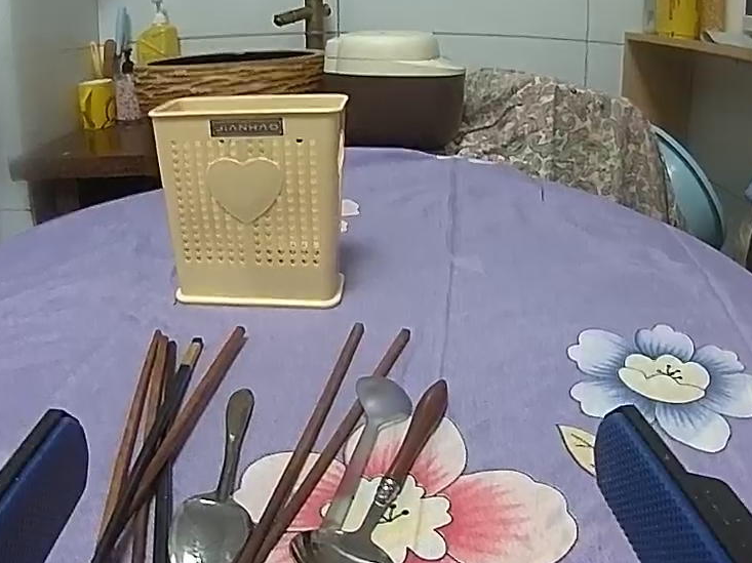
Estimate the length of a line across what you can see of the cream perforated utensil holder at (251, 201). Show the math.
True size ≈ 13.3 cm
Opposite edges: (165, 200), (340, 200)
Size in pixels = 340 - 165 = 175 px
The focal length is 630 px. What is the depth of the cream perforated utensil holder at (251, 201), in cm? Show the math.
Depth = focal length * true size / size in pixels = 630 * 13.3 / 175 = 47.9 cm
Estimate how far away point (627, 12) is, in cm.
135.3
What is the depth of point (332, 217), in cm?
46.7
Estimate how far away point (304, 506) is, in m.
0.287
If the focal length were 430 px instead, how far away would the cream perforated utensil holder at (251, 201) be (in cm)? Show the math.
Depth = focal length * true size / size in pixels = 430 * 13.3 / 175 = 32.7 cm
